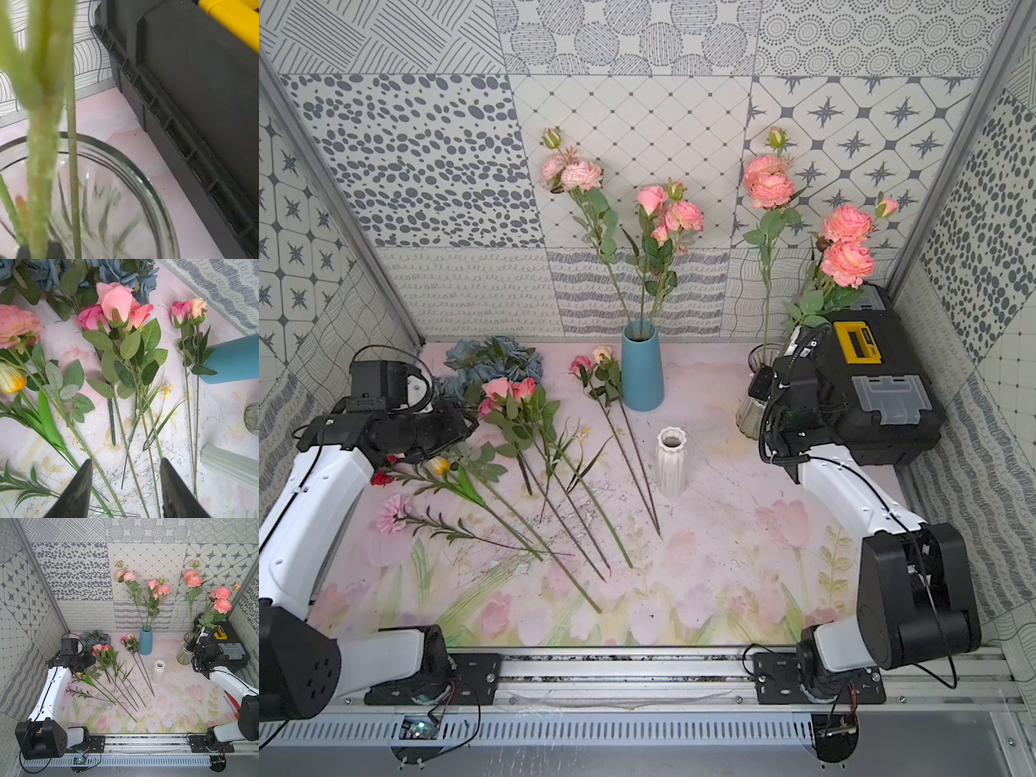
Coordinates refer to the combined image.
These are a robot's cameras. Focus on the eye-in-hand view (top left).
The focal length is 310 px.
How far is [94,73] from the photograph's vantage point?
472 mm

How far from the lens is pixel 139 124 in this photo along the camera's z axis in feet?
1.389

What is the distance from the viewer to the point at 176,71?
0.859ft

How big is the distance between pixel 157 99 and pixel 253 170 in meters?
0.101

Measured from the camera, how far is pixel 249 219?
9.10 inches

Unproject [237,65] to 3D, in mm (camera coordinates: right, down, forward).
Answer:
(63, -39, 218)

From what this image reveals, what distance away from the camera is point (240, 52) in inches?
8.73

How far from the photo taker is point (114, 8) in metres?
0.336

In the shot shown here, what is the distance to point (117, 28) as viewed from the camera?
13.65 inches

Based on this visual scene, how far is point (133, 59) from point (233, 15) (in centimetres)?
9.8

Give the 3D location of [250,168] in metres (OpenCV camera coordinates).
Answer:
(0.069, 0.020, 0.224)

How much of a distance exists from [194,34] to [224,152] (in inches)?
3.16

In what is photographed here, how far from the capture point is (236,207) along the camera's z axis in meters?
0.239

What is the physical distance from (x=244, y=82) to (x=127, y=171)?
11.1 centimetres

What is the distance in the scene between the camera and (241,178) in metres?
0.237

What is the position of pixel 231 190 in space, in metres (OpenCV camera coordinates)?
(0.062, 0.036, 0.241)
